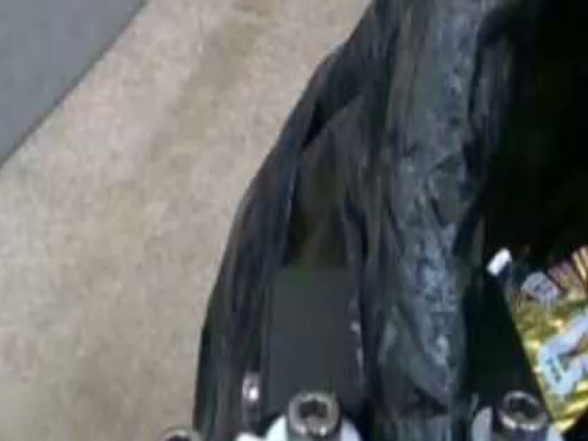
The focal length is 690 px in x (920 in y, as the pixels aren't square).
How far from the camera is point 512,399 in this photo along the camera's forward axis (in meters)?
0.09

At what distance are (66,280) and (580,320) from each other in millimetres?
396

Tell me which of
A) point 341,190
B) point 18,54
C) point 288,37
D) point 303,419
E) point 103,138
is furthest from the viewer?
point 288,37

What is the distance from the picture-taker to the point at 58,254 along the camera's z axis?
553 millimetres

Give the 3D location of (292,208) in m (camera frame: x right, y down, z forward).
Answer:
(0.000, -0.002, 0.146)

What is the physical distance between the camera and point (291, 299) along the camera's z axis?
0.11 metres

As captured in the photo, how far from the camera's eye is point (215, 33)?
0.72m

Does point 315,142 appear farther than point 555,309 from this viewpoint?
No

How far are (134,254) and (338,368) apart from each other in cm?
47.8

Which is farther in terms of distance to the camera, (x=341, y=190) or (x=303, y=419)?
(x=341, y=190)

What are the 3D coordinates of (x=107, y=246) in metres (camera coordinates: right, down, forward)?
(-0.152, 0.016, 0.563)

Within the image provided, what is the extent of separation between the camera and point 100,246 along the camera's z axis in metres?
0.56

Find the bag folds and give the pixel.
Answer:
(402, 340)

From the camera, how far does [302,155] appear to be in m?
0.15

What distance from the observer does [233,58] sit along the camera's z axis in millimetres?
705

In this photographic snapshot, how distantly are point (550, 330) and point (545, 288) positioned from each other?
0.01 meters

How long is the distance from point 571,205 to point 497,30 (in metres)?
0.17

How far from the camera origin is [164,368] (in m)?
0.51
